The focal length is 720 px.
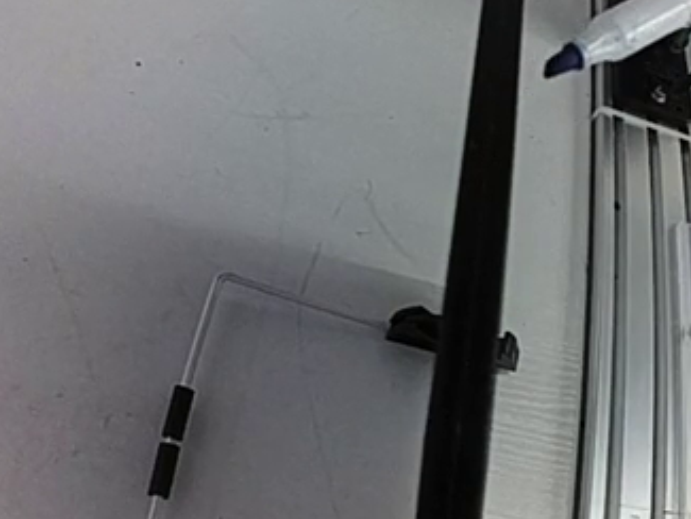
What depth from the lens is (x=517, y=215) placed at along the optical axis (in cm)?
45.5

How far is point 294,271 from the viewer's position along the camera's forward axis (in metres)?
0.41

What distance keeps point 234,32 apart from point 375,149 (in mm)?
132

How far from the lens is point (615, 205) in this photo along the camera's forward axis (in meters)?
0.47

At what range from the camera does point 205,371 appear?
0.37 m

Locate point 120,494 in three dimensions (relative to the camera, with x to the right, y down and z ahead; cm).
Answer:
(-11.1, 11.4, 33.0)

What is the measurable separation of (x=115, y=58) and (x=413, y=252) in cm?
23.3

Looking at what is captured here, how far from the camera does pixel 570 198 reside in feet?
1.55

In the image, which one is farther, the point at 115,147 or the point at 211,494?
the point at 115,147

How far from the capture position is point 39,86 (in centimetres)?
43.1

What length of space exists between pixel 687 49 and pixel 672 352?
0.29 meters

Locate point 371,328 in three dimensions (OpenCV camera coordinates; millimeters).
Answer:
(14, 38, 398)

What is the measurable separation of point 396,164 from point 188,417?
20.6 centimetres

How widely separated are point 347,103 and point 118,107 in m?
0.15

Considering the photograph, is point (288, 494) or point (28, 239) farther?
point (28, 239)

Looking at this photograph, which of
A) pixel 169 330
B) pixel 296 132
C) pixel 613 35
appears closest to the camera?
pixel 613 35

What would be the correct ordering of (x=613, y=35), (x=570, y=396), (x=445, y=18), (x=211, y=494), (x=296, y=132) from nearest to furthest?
(x=613, y=35)
(x=211, y=494)
(x=570, y=396)
(x=296, y=132)
(x=445, y=18)

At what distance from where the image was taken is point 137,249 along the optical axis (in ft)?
1.29

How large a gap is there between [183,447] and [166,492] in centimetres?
2.6

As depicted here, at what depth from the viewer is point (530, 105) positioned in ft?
1.66

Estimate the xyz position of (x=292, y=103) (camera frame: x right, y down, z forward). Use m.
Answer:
(-0.035, -0.101, 0.462)

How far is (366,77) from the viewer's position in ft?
1.60

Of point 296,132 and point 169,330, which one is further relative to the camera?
point 296,132
